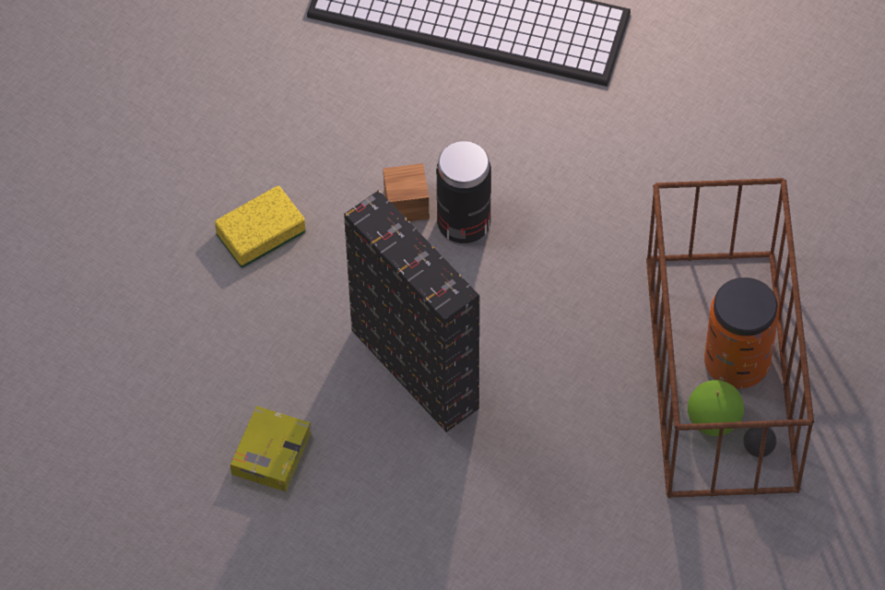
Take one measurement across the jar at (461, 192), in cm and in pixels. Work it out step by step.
Real span ≈ 7.0 cm
Endpoints: (437, 192), (490, 192)
Span in pixels = 490 - 437 = 53 px
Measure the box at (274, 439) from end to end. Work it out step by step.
Real span ≈ 9.6 cm
Endpoints: (256, 482), (285, 415)
Span in pixels = √((285 - 256)² + (482 - 415)²) = 73 px
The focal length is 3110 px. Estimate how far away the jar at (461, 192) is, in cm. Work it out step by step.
Depth = focal length · real span / span in pixels = 3110 · 7.0 / 53 = 410.8 cm
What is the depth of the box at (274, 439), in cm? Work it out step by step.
Depth = focal length · real span / span in pixels = 3110 · 9.6 / 73 = 409.0 cm
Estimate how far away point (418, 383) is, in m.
4.00
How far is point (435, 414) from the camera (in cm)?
400.8
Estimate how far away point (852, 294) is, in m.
4.12
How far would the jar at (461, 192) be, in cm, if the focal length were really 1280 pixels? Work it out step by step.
Depth = focal length · real span / span in pixels = 1280 · 7.0 / 53 = 169.1 cm
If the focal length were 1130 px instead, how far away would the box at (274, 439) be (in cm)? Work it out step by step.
Depth = focal length · real span / span in pixels = 1130 · 9.6 / 73 = 148.6 cm
